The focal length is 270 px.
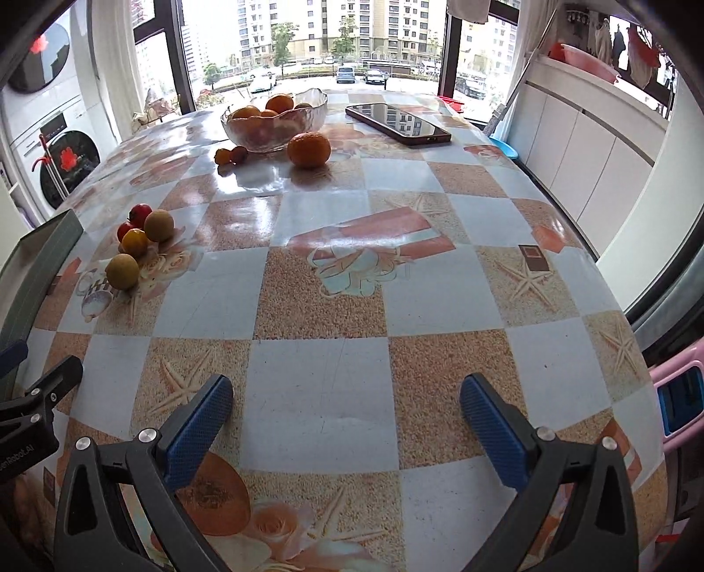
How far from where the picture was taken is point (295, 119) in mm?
223

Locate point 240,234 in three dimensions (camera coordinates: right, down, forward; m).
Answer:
(-0.073, -0.046, 0.174)

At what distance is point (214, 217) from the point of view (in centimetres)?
18.9

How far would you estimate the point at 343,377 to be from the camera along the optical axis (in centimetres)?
11.7

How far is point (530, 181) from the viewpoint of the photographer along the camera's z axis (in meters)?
0.23

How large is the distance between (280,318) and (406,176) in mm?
169

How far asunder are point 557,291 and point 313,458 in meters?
0.17

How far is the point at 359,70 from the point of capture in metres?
2.39

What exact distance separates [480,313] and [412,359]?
1.95 inches

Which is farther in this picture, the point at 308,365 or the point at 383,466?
the point at 308,365

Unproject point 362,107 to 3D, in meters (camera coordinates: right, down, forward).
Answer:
(0.025, -0.292, 0.334)

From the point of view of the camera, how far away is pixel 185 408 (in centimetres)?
7.9

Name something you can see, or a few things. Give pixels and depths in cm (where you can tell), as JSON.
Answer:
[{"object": "bowl", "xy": [308, 115], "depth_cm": 22.7}, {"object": "pink stool", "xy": [678, 396]}, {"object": "phone", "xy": [398, 122], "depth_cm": 29.1}]

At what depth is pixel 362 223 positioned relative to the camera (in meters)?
0.18

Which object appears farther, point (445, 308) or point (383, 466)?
point (445, 308)

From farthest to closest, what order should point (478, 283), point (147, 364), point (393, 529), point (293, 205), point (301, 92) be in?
point (301, 92), point (293, 205), point (478, 283), point (147, 364), point (393, 529)

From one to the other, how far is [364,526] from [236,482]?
55 mm

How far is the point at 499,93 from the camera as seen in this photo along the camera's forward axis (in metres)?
1.19
